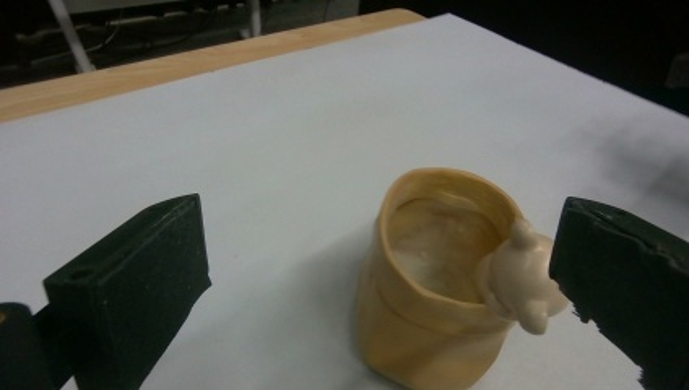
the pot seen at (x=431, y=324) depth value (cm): 13.2
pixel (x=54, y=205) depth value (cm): 23.0
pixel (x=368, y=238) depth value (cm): 23.7
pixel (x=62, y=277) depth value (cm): 5.6
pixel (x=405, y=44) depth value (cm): 46.4
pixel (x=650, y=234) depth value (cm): 6.7
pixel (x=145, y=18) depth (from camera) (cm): 185.4
